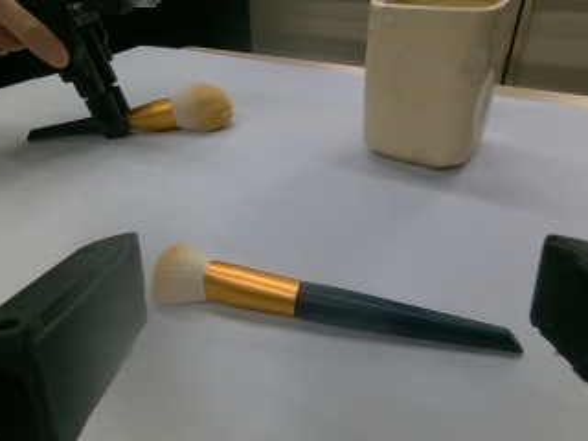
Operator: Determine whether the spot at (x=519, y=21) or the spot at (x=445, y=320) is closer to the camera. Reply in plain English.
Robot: The spot at (x=445, y=320) is in front.
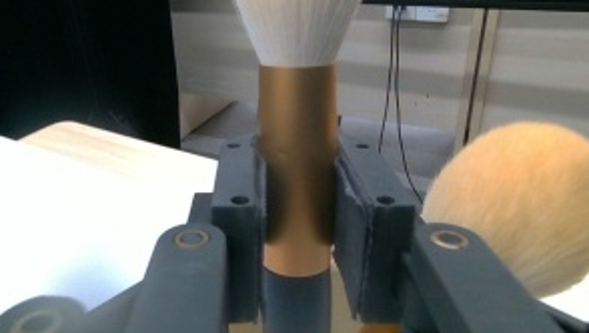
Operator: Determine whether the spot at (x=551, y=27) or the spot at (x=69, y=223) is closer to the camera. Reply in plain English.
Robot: The spot at (x=69, y=223) is in front.
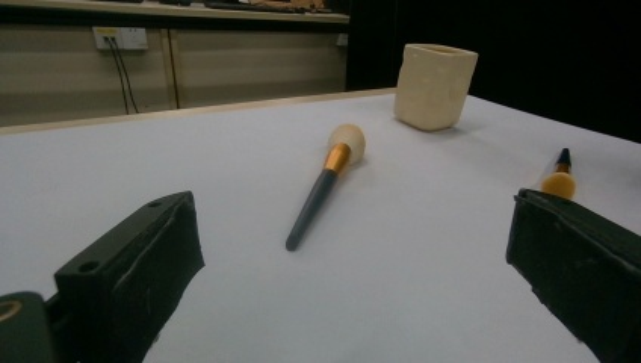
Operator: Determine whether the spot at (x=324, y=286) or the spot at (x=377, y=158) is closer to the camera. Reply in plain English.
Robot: The spot at (x=324, y=286) is in front.
